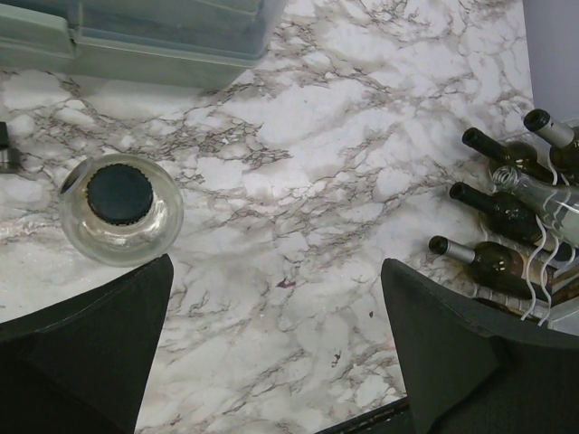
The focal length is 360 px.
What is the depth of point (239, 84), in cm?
45.1
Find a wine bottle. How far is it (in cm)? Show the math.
Pixel: (517, 154)
Edge pixels: (464, 144), (546, 168)
Size in the image = √((546 − 464)² + (168 − 144)²) = 85 px
Physical size ≈ 13.0 cm
Distance from the camera = focal length × physical size ÷ size in the image = 360 × 13.0 ÷ 85 = 55.1 cm
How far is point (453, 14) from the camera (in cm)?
62.3
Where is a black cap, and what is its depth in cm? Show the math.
Pixel: (119, 192)
Edge pixels: (119, 164), (119, 224)
Size in the image = 224 − 164 = 60 px
Physical size ≈ 2.8 cm
Distance from the camera = focal length × physical size ÷ size in the image = 360 × 2.8 ÷ 60 = 16.8 cm
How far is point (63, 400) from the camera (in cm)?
7.8
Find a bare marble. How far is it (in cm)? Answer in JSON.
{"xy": [314, 169], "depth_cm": 49.2}
